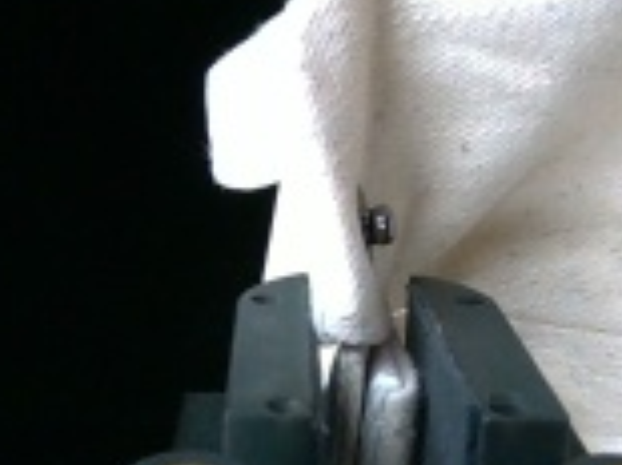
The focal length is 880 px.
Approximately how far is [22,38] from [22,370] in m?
0.452

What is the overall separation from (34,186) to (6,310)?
6.86 inches

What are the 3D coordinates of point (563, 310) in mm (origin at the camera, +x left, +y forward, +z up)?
(-47, 162, -15)

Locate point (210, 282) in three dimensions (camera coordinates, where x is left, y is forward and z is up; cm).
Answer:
(16.0, 138.3, -8.1)

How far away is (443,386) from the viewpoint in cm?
8.5

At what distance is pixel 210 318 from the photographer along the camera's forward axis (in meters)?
1.381

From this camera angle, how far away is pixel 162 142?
1328 mm

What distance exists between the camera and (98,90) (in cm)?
125.8

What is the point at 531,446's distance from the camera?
0.075 metres

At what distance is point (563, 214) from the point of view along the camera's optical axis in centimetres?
15.6

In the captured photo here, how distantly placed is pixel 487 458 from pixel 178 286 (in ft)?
4.227

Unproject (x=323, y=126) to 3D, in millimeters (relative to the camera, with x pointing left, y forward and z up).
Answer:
(-1, 93, 11)

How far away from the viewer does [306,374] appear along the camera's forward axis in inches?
3.29

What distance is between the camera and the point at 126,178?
50.62 inches

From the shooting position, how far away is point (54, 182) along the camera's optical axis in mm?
1210
